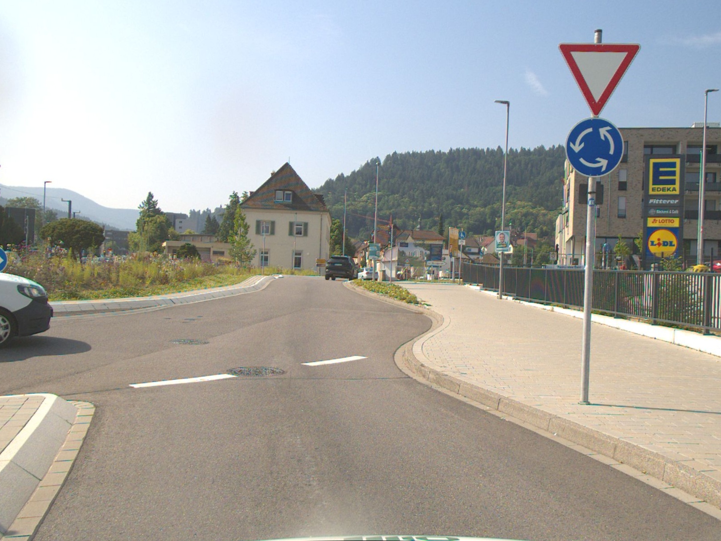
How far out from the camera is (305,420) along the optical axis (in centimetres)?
685

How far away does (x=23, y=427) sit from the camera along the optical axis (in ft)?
19.1

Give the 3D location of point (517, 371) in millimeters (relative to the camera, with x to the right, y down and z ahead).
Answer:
(2080, 1274, 9603)

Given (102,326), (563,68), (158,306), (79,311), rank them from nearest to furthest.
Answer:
(563,68)
(102,326)
(79,311)
(158,306)

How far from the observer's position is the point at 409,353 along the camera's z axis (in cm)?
1131

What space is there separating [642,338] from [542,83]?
7.61 metres

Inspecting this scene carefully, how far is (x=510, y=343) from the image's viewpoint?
12865 millimetres

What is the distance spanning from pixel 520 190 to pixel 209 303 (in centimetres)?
1351

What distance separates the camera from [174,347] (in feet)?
38.9

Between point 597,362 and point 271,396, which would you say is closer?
point 271,396

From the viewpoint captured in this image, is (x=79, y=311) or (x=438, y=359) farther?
(x=79, y=311)

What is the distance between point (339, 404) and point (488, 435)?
1808 mm

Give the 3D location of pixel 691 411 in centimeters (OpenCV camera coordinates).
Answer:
(324, 131, 713)

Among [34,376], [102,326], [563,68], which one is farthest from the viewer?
[102,326]

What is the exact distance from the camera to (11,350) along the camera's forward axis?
1103cm

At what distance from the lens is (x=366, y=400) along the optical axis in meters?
7.96

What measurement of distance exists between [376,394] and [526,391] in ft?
5.56

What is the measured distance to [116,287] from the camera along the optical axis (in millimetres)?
22185

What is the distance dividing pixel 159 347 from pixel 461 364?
4.96 meters

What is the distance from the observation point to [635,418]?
264 inches

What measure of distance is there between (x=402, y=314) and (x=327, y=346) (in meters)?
7.99

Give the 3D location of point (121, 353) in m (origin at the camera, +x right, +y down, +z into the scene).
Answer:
(-3.62, 1.20, 11.03)

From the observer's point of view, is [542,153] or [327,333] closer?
[542,153]
